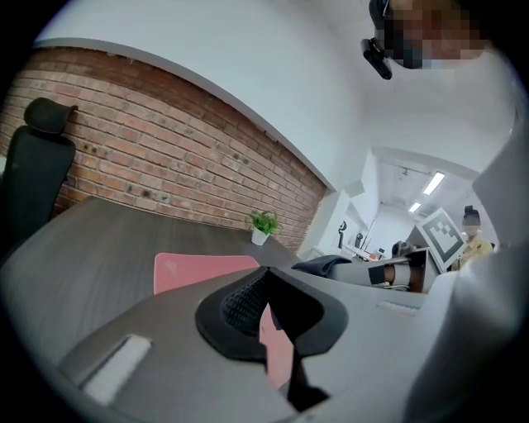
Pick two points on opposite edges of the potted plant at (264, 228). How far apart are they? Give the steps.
Actual size ~ 17.4 cm
Edge pixels: (263, 212), (265, 240)
Size in the image = sqrt((265 - 263)**2 + (240 - 212)**2) = 28 px
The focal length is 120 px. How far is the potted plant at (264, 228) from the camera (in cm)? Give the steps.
Depth = focal length * actual size / size in the image = 120 * 17.4 / 28 = 74.6 cm
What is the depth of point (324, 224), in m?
1.338
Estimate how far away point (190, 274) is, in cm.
31.4
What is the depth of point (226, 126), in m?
0.603
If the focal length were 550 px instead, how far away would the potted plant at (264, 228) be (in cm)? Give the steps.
Depth = focal length * actual size / size in the image = 550 * 17.4 / 28 = 341.8 cm
